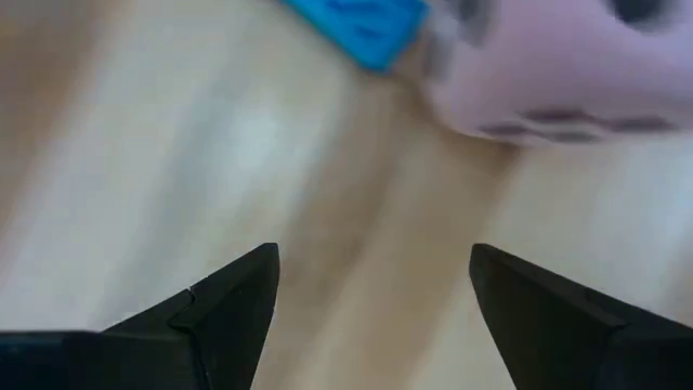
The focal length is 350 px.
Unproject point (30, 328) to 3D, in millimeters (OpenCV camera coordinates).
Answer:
(-130, 53, 142)

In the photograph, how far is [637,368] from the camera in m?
0.053

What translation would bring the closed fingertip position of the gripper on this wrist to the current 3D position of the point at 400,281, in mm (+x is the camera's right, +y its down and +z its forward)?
(12, 16, 41)

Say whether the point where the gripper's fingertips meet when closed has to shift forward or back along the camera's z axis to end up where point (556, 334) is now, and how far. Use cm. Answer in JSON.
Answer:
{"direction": "back", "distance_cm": 4.0}

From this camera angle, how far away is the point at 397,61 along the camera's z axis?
148 mm

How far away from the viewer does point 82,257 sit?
14.2cm

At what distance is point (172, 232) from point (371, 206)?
0.083 metres

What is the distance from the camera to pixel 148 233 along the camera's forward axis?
144 millimetres

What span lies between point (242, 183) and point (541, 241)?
132mm

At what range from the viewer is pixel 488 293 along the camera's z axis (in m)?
0.095

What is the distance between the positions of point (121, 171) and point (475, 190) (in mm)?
148

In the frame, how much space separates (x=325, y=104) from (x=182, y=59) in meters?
0.061

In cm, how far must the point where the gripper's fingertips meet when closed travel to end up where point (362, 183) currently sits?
4.7

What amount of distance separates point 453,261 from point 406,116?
65mm

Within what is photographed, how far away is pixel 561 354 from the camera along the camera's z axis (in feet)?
0.226

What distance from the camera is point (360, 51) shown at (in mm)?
141

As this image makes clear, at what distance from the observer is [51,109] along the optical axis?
14.0cm

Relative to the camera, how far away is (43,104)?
5.49 inches

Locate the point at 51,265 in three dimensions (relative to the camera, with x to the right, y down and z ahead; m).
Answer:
(-0.121, 0.028, 0.142)

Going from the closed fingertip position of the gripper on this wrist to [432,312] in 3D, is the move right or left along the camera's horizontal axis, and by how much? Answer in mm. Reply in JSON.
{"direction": "right", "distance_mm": 26}

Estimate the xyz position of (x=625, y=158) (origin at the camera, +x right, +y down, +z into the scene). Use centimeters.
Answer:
(12.4, -1.8, 15.5)

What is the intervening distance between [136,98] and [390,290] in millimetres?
132
